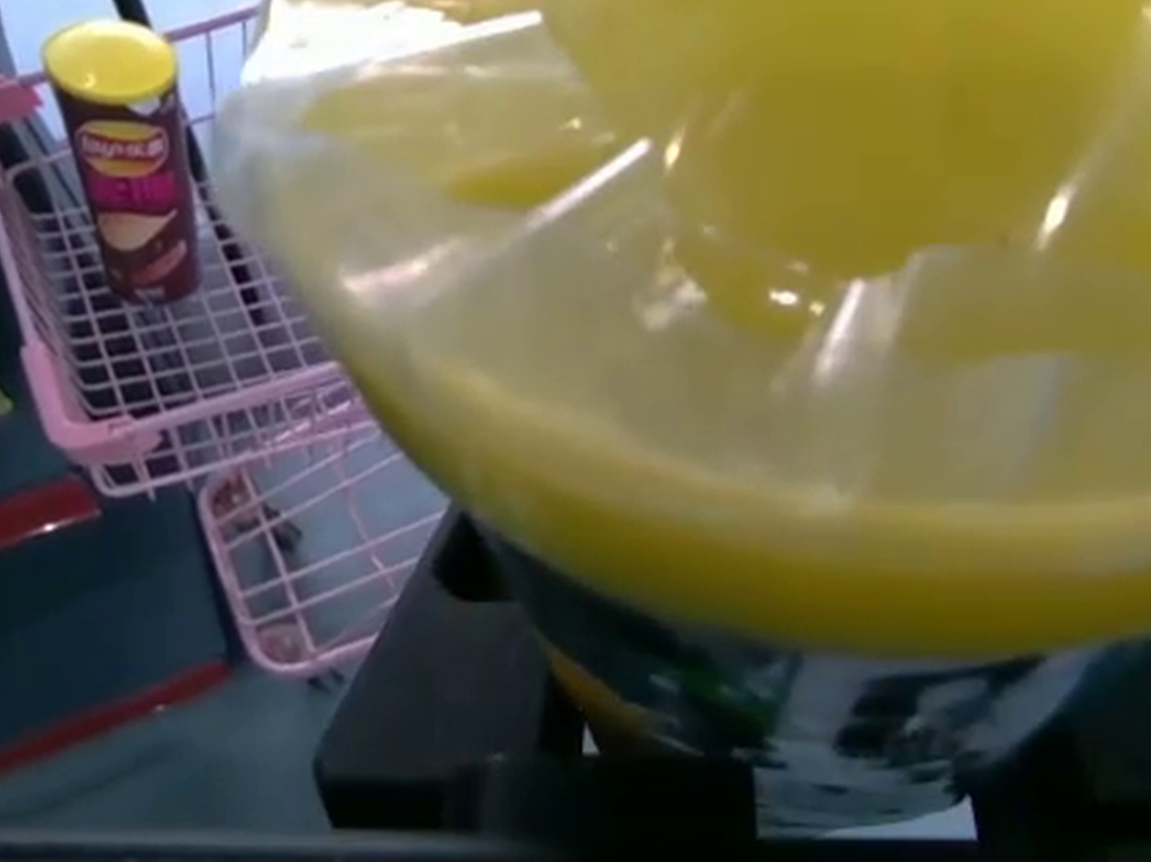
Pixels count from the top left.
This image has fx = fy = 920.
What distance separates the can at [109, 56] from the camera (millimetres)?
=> 549 mm
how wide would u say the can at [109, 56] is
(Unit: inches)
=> 2.6 in
